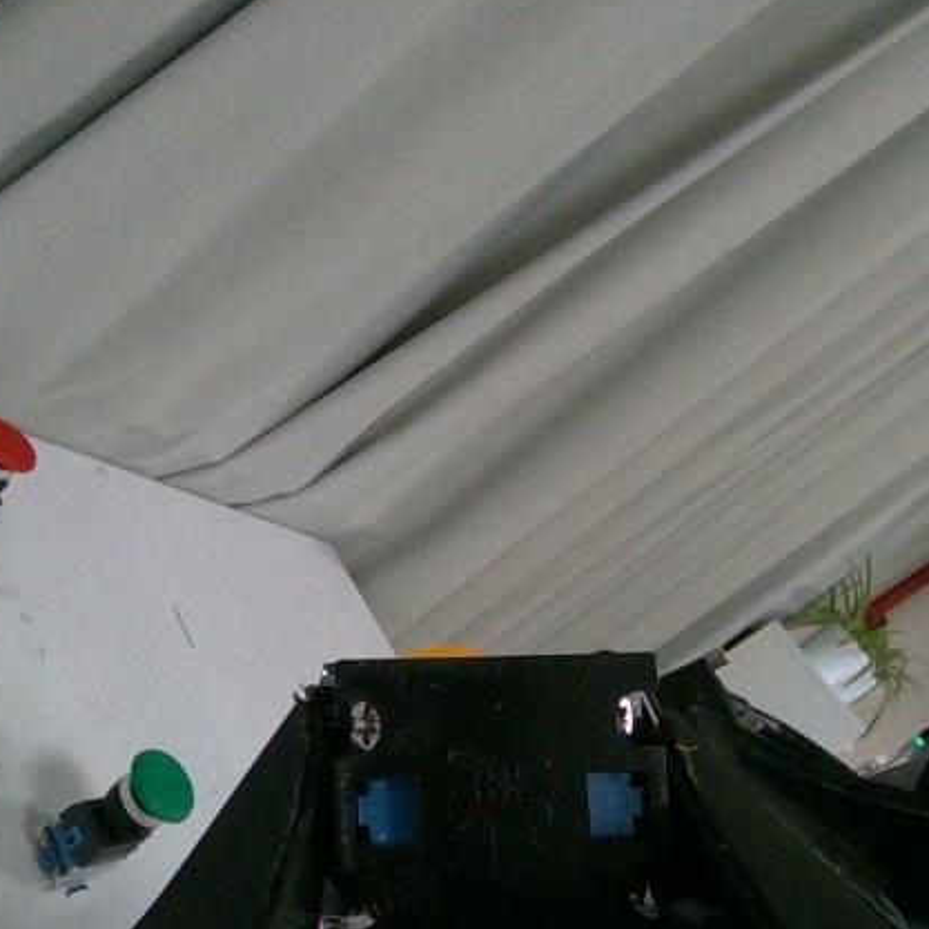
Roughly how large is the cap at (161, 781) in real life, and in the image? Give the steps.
Physical span ≈ 3.3 cm
Endpoints: (161, 751), (161, 820)
Apparent span = 820 - 751 = 69 px
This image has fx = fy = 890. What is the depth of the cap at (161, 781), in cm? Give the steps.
Distance from the camera = focal length · physical span / apparent span = 890 · 3.3 / 69 = 42.6 cm
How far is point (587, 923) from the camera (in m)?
0.08
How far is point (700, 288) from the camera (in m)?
0.94
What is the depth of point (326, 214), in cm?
60.8
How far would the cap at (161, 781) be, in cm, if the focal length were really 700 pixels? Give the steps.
Distance from the camera = focal length · physical span / apparent span = 700 · 3.3 / 69 = 33.5 cm
